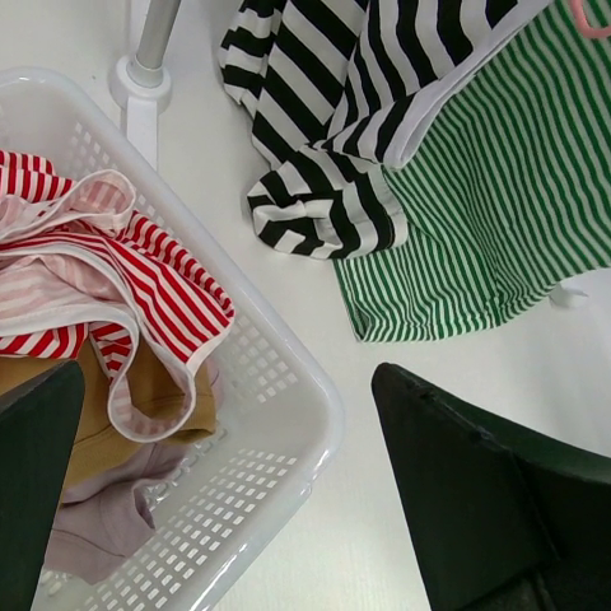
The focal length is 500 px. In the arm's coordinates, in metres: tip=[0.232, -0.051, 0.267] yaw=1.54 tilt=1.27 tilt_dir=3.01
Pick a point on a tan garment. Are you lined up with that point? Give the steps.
Tan garment: at (102, 448)
Going straight down, the gripper lands at: (152, 439)
Gap right in the image ≈ -0.026 m
Gap up in the image ≈ -0.005 m
Image right, in the arm's axes = (cos(yaw), sin(yaw)) = (cos(1.54), sin(1.54)) = (0.031, 1.000)
Image up, in the arm's axes = (-sin(yaw), cos(yaw)) = (-1.000, 0.031)
Move = gap right × image right + gap up × image up = -0.026 × (0.031, 1.000) + (-0.005) × (-1.000, 0.031) = (0.004, -0.026) m
Target = tip + move = (0.232, -0.051) + (0.004, -0.026) = (0.236, -0.077) m
Distance to move = √(0.004² + (-0.026)²) = 0.026 m
Lined up (within 0.02 m)? 0.026 ≥ 0.02, so no
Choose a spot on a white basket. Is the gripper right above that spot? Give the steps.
White basket: at (243, 480)
Going straight down, the gripper lands at: (152, 439)
Gap right in the image ≈ 0.073 m
Gap up in the image ≈ -0.017 m
Image right, in the arm's axes = (cos(yaw), sin(yaw)) = (cos(1.54), sin(1.54)) = (0.031, 1.000)
Image up, in the arm's axes = (-sin(yaw), cos(yaw)) = (-1.000, 0.031)
Move = gap right × image right + gap up × image up = 0.073 × (0.031, 1.000) + (-0.017) × (-1.000, 0.031) = (0.019, 0.072) m
Target = tip + move = (0.232, -0.051) + (0.019, 0.072) = (0.251, 0.021) m
Distance to move = √(0.019² + 0.072²) = 0.074 m
Lined up (within 0.02 m)? 0.074 ≥ 0.02, so no
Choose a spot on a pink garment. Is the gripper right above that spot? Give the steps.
Pink garment: at (102, 525)
Going straight down, the gripper lands at: (152, 439)
Gap right in the image ≈ -0.018 m
Gap up in the image ≈ -0.047 m
Image right, in the arm's axes = (cos(yaw), sin(yaw)) = (cos(1.54), sin(1.54)) = (0.031, 1.000)
Image up, in the arm's axes = (-sin(yaw), cos(yaw)) = (-1.000, 0.031)
Move = gap right × image right + gap up × image up = -0.018 × (0.031, 1.000) + (-0.047) × (-1.000, 0.031) = (0.046, -0.019) m
Target = tip + move = (0.232, -0.051) + (0.046, -0.019) = (0.278, -0.070) m
Distance to move = √(0.046² + (-0.019)²) = 0.050 m
Lined up (within 0.02 m)? 0.050 ≥ 0.02, so no
